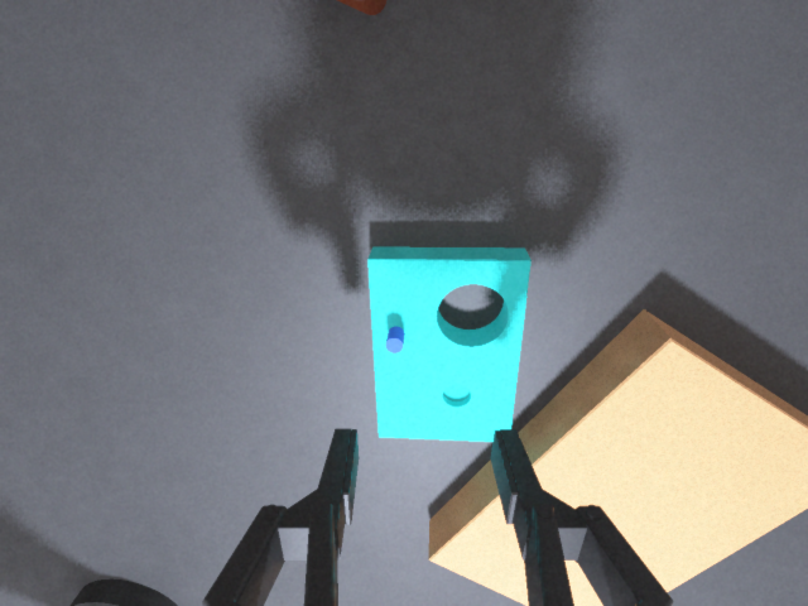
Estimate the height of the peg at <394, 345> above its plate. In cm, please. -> 1
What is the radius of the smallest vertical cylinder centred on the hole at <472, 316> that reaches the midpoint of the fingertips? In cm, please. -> 4
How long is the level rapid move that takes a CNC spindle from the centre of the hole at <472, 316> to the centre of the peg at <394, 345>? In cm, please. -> 4
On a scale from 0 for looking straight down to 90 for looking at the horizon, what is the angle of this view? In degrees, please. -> 27
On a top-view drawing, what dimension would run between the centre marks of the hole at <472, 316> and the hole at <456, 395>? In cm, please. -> 4
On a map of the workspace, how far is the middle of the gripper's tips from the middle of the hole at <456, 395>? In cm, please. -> 2
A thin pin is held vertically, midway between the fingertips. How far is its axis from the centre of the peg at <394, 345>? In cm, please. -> 3
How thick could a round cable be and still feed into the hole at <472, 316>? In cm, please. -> 3
